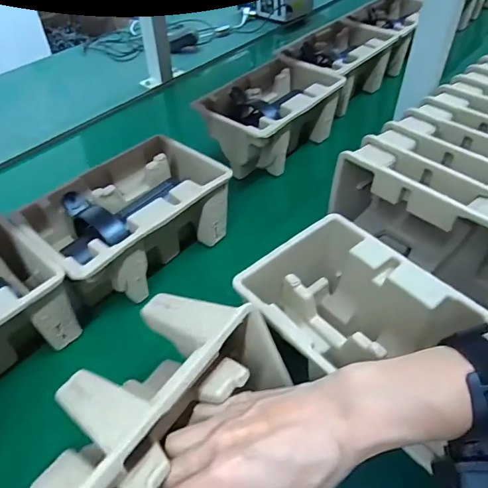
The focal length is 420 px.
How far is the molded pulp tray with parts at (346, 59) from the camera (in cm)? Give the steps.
Edges: (279, 51), (398, 34)
True span ≈ 23.0 cm
Span in pixels = √((398 − 279)² + (51 − 34)²) = 120 px
Depth = focal length × true span ÷ span in pixels = 420 × 23.0 ÷ 120 = 80.5 cm
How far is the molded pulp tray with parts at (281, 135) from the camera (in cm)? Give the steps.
Edges: (220, 149), (342, 76)
True span ≈ 23.3 cm
Span in pixels = √((342 − 220)² + (149 − 76)²) = 142 px
Depth = focal length × true span ÷ span in pixels = 420 × 23.3 ÷ 142 = 68.9 cm
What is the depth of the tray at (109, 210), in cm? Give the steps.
Edges: (77, 290), (230, 169)
True span ≈ 24.7 cm
Span in pixels = √((230 − 77)² + (290 − 169)²) = 195 px
Depth = focal length × true span ÷ span in pixels = 420 × 24.7 ÷ 195 = 53.2 cm
